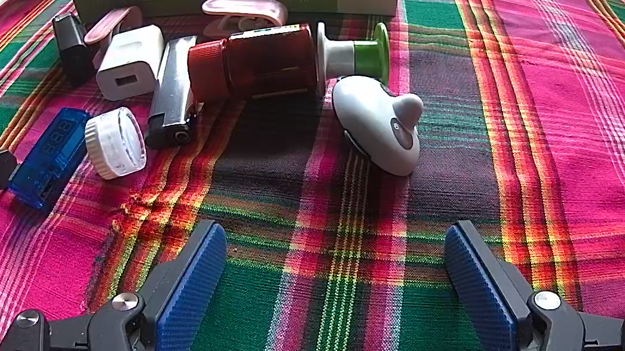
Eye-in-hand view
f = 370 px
Width-wise, the red bottle at pixel x=266, y=61 comes in at three centimetres.
Looking through the camera, the white charger at pixel x=126, y=73 is about sixteen centimetres away.
Taking its longest dimension, the red bottle at pixel x=266, y=61 measures about six centimetres.
